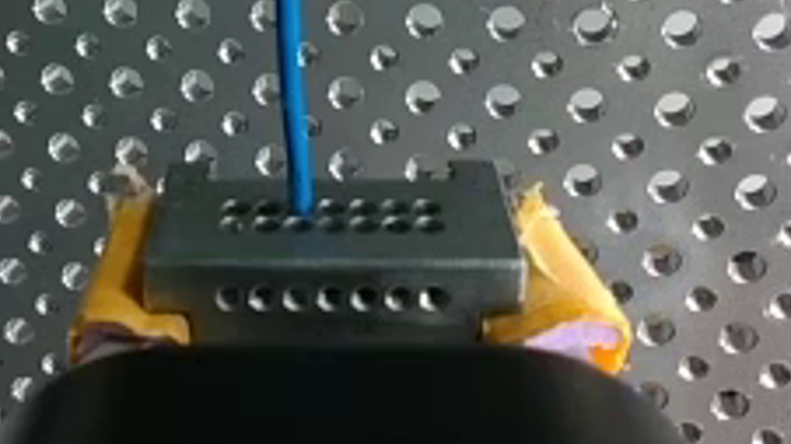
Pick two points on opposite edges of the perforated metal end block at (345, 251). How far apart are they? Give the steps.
True size ~ 3.9 cm
Edge pixels: (148, 251), (519, 251)
Size in pixels = 519 - 148 = 371 px
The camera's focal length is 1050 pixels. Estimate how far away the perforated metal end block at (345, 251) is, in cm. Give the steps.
Distance from the camera = focal length * true size / size in pixels = 1050 * 3.9 / 371 = 11.0 cm
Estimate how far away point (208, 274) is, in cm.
11.0
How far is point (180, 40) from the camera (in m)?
0.274
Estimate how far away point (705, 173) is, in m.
0.257
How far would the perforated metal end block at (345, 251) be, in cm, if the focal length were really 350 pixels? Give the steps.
Distance from the camera = focal length * true size / size in pixels = 350 * 3.9 / 371 = 3.7 cm
